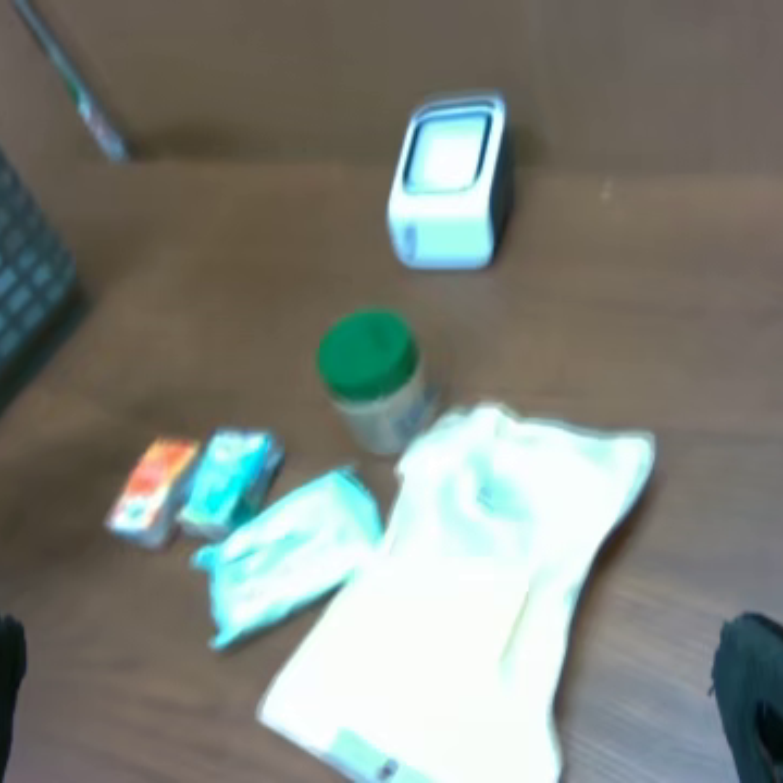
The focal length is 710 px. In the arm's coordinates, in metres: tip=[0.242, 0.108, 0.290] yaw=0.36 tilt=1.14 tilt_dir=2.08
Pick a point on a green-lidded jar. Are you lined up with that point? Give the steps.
Green-lidded jar: at (368, 355)
Where the gripper would land, going straight down: below the image
Error right in the image ~ -0.086 m
Error up in the image ~ 0.272 m
Image right, in the arm's axes = (cos(yaw), sin(yaw)) = (cos(0.36), sin(0.36)) = (0.936, 0.352)
Image up, in the arm's axes = (-sin(yaw), cos(yaw)) = (-0.352, 0.936)
Move = error right * image right + error up * image up = -0.086 * (0.936, 0.352) + 0.272 * (-0.352, 0.936) = (-0.176, 0.224) m
Target = tip + move = (0.242, 0.108) + (-0.176, 0.224) = (0.066, 0.332) m
Length of the move = sqrt((-0.176)**2 + 0.224**2) = 0.285 m
Lined up (within 0.02 m)? 0.285 >= 0.02, so no
